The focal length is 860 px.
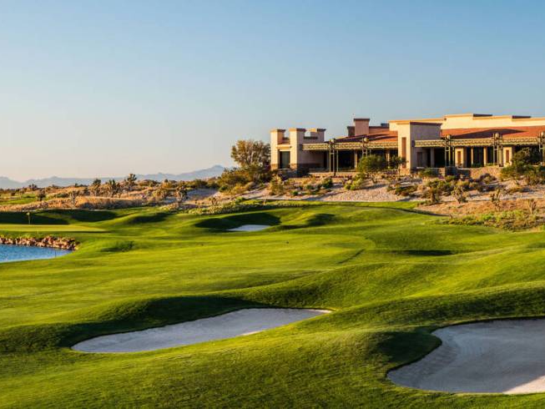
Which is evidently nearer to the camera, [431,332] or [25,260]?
[431,332]

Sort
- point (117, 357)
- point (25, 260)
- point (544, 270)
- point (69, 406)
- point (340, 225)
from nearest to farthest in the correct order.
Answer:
point (69, 406), point (117, 357), point (544, 270), point (25, 260), point (340, 225)

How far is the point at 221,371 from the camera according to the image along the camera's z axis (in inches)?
581

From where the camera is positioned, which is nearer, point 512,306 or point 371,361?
point 371,361

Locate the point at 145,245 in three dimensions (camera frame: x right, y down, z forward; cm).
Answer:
(-683, 222, 4632)

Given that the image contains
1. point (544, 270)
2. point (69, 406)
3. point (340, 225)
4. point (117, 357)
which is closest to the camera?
point (69, 406)

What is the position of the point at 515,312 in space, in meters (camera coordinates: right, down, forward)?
(5.54, 2.47, 19.79)

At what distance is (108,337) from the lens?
20013mm

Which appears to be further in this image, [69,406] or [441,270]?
[441,270]

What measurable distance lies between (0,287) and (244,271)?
8.47 m

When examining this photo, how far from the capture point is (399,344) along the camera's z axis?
53.4 feet

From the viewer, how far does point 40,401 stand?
1366cm

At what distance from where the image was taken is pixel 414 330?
57.7ft

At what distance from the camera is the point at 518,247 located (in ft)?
113

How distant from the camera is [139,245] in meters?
46.4

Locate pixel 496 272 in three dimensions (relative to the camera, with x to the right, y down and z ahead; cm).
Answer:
(664, 202, 2576)

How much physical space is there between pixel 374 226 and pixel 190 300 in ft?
97.6

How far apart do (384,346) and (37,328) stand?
8.53 metres

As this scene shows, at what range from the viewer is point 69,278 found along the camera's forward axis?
3142cm

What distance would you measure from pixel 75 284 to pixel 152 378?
15.9 meters

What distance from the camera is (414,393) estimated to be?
539 inches

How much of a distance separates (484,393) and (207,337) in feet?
27.3

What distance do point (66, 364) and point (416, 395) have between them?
745cm
